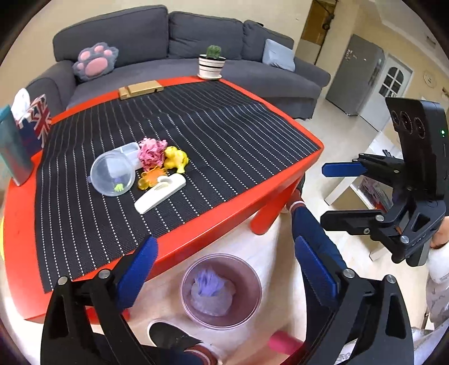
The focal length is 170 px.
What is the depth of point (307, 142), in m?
0.373
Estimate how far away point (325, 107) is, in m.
2.264
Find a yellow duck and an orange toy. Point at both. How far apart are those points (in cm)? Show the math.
Yellow duck: pixel (176, 159), depth ≈ 22.8 cm
Orange toy: pixel (148, 178), depth ≈ 21.1 cm
Offset across the image ≈ 4.3 cm
Depth offset = 22.8 − 21.1 = 1.7 cm
Straight-line distance = √(offset across the image² + depth offset²) = √(4.3² + 1.7²) = 4.6 cm
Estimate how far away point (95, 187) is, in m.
0.171
